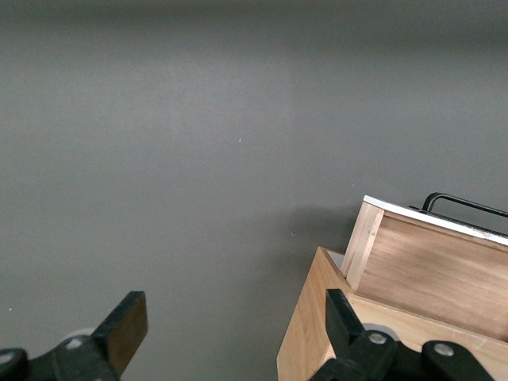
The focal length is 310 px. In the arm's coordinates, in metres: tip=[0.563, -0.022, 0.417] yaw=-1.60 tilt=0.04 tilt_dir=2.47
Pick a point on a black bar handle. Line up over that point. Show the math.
Black bar handle: at (432, 198)
Going straight down, the gripper lands at: (256, 200)
Gap right in the image: about 0.254 m
Gap up in the image: about 0.020 m
Image right, in the arm's axes = (cos(yaw), sin(yaw)) = (cos(-1.60), sin(-1.60)) = (-0.029, -1.000)
Image up, in the arm's axes = (-sin(yaw), cos(yaw)) = (1.000, -0.029)
Move = gap right * image right + gap up * image up = 0.254 * (-0.029, -1.000) + 0.020 * (1.000, -0.029) = (0.013, -0.255) m
Goal = tip + move = (0.563, -0.022) + (0.013, -0.255) = (0.576, -0.277) m
Length of the move = sqrt(0.013^2 + (-0.255)^2) = 0.255 m
Lined up before moving (within 0.02 m)? 0.255 >= 0.02, so no
